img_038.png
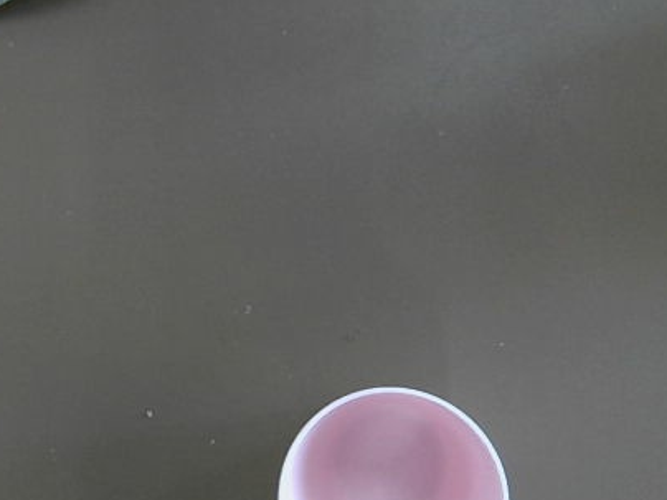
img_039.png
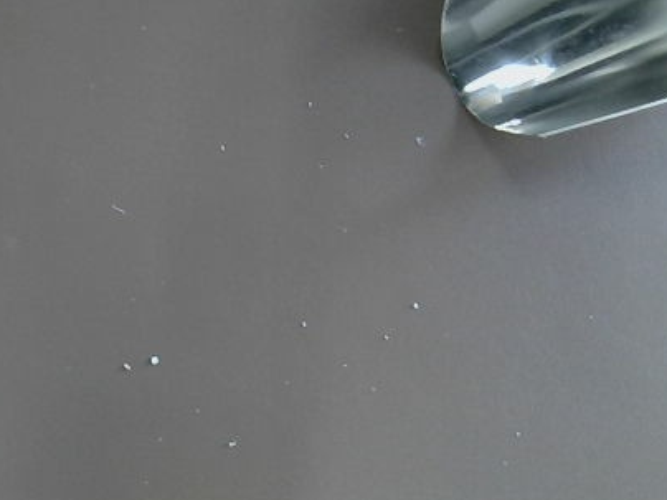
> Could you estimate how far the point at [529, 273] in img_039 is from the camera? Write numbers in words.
twenty-nine centimetres
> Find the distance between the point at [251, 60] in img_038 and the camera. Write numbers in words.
thirty-six centimetres
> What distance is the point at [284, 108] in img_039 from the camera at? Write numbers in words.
thirty centimetres
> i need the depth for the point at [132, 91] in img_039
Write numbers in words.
thirty centimetres
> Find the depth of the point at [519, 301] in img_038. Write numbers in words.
thirty-four centimetres
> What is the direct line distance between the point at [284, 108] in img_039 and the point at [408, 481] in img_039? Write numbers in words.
fifteen centimetres
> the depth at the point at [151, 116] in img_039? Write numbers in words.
thirty centimetres
